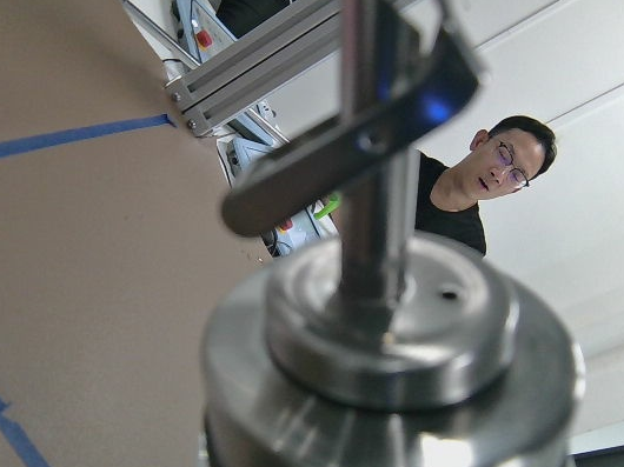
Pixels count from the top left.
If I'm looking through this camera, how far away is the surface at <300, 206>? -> Roughly 113 mm.
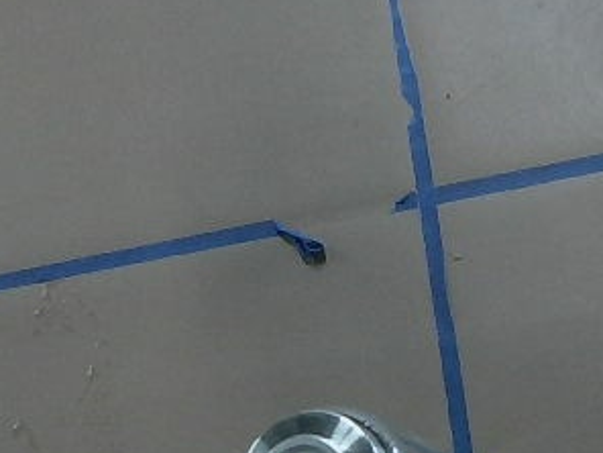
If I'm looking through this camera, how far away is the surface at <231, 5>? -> Roughly 588 mm.
